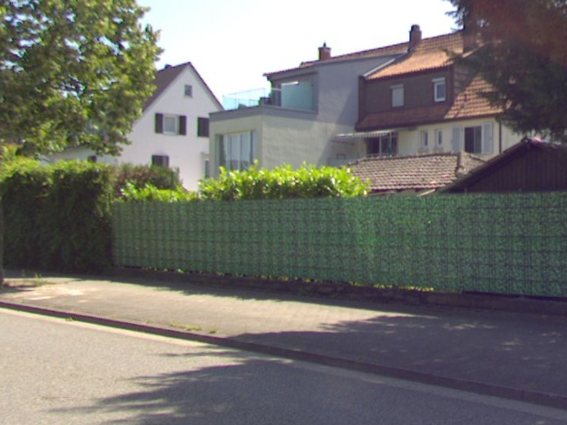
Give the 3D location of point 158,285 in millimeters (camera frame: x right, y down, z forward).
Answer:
(-2521, 1470, 17712)

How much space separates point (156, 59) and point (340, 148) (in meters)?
24.8

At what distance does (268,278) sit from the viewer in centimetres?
1532

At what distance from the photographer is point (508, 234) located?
438 inches

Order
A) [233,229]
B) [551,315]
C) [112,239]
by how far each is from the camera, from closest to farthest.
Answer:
1. [551,315]
2. [233,229]
3. [112,239]

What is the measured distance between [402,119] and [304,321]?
31010 mm

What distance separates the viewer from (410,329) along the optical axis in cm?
989

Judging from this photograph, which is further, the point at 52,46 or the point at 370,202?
the point at 52,46

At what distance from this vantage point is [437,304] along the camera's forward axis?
473 inches

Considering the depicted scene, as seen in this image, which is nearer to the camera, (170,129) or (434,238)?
(434,238)

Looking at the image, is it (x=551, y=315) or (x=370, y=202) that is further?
(x=370, y=202)

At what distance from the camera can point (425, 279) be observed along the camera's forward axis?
1229 centimetres

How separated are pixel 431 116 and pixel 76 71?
25.7m

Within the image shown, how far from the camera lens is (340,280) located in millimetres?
13788

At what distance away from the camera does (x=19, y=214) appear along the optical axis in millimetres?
22497

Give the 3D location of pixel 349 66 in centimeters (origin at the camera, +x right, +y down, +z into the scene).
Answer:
(357, -751, 4300)

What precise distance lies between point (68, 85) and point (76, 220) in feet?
13.1

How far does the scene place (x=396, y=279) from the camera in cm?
1280

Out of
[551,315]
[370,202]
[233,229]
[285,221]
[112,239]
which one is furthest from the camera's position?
[112,239]

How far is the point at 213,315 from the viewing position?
12.0 metres

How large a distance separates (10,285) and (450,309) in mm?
10626

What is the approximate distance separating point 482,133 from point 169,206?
2210cm

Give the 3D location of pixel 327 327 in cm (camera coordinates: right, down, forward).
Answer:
(57, 139, 1014)
